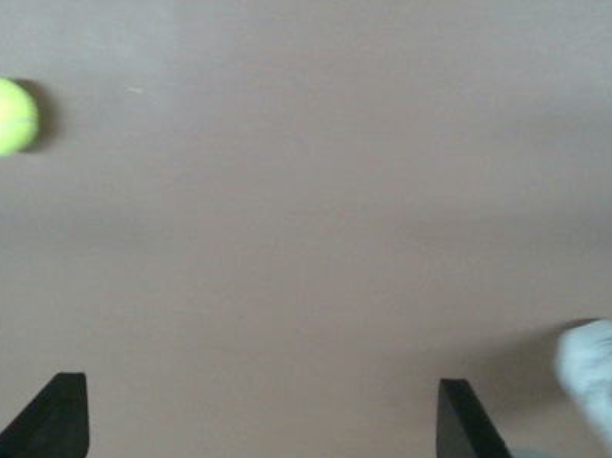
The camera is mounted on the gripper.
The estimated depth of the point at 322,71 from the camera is fifty-one centimetres.
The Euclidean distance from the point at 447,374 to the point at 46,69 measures forty-seven centimetres.
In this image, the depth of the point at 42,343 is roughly sixty centimetres.
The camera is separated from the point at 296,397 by fifty-nine centimetres.
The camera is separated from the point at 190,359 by fifty-nine centimetres.
